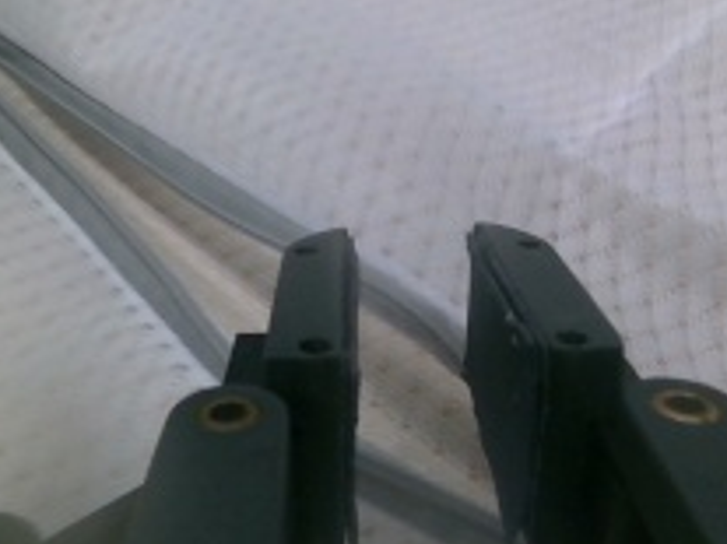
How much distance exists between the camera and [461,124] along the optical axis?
0.566 feet

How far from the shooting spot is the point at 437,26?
0.635 feet

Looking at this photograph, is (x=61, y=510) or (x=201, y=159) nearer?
(x=61, y=510)

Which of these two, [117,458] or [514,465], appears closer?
[514,465]

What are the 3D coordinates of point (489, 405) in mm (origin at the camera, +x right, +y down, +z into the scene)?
(15, 16, 92)

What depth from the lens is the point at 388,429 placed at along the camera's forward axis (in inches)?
4.98

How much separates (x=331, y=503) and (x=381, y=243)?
0.08 meters

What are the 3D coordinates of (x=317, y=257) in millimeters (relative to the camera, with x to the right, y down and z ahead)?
(-6, -2, 96)

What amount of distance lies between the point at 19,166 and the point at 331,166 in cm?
7.3

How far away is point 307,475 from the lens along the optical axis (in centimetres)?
7.7

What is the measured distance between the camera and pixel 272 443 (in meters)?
0.07

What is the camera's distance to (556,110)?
0.17m

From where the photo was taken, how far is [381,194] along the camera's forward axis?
16.3 cm

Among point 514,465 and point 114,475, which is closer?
point 514,465

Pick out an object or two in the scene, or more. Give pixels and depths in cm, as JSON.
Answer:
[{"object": "grey zipper", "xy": [131, 247], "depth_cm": 16.0}]

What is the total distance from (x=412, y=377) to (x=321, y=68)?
8.9 centimetres

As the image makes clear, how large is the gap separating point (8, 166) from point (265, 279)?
0.234ft

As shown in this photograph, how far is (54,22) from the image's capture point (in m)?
0.20
